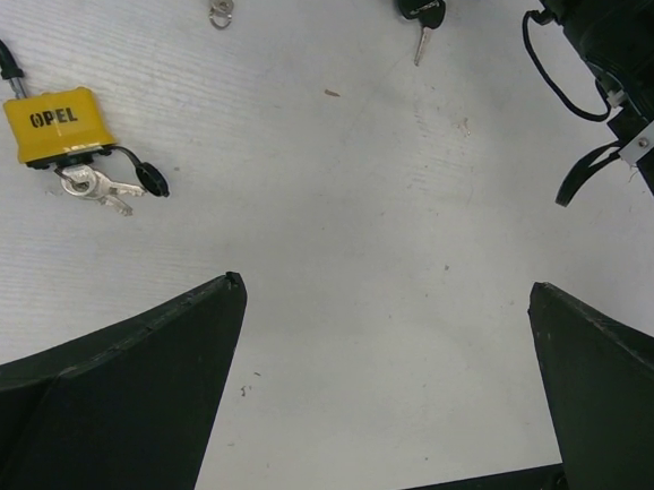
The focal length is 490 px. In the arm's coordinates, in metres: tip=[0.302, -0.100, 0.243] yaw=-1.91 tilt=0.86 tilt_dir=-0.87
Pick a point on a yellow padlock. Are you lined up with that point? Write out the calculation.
Yellow padlock: pixel (59, 126)
Going straight down, the gripper lands at: (232, 207)
Error right in the image ≈ -0.096 m
Error up in the image ≈ 0.054 m
Image right, in the arm's axes = (cos(yaw), sin(yaw)) = (cos(-1.91), sin(-1.91)) = (-0.333, -0.943)
Image up, in the arm's axes = (-sin(yaw), cos(yaw)) = (0.943, -0.333)
Move = error right · image right + error up · image up = -0.096 · (-0.333, -0.943) + 0.054 · (0.943, -0.333) = (0.083, 0.073) m
New position = tip + move = (0.302, -0.100) + (0.083, 0.073) = (0.385, -0.027) m
Distance to move = √(0.083² + 0.073²) = 0.111 m
Lined up (within 0.02 m)? 0.111 ≥ 0.02, so no
